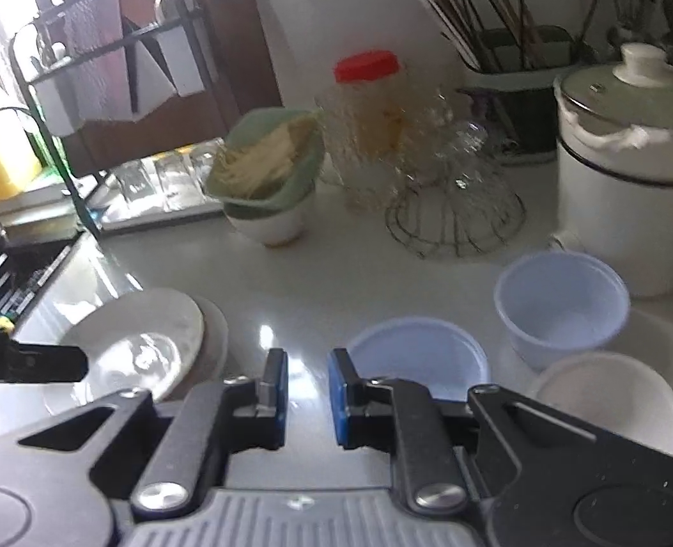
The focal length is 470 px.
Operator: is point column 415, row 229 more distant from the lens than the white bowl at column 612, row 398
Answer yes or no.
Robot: yes
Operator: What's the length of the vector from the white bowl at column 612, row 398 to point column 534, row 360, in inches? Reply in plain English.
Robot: Point column 534, row 360 lies at a distance from the white bowl at column 612, row 398 of about 3 in.
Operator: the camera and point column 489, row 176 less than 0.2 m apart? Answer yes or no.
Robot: no
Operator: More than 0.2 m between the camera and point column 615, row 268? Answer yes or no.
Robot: yes
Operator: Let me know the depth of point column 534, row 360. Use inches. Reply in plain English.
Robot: The camera is separated from point column 534, row 360 by 14 in.
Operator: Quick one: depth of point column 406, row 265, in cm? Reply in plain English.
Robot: Point column 406, row 265 has a depth from the camera of 52 cm.
